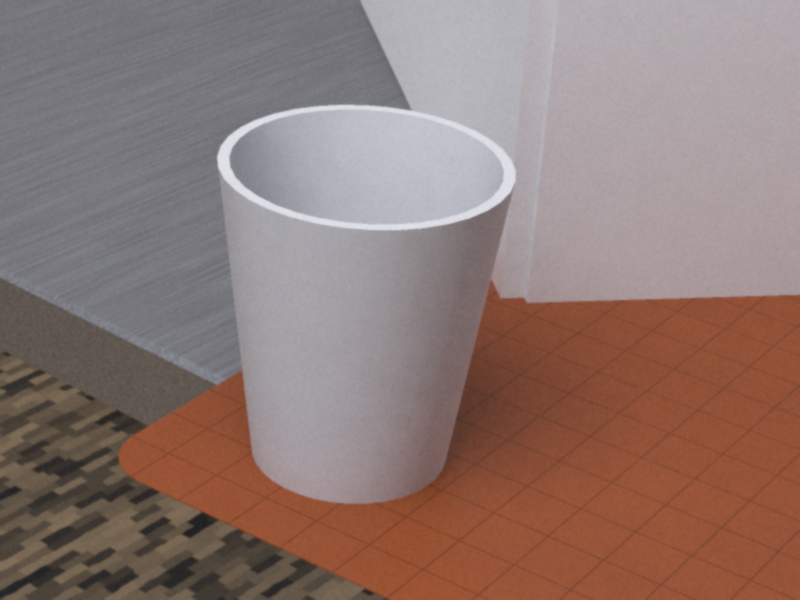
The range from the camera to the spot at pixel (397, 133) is 22.6 inches.
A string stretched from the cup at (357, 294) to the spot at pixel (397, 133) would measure 2.8 inches.
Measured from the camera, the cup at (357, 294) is 20.5 inches away.
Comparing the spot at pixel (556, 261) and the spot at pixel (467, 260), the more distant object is the spot at pixel (556, 261).
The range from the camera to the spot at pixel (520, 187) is 25.6 inches.
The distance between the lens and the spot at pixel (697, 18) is 24.8 inches.
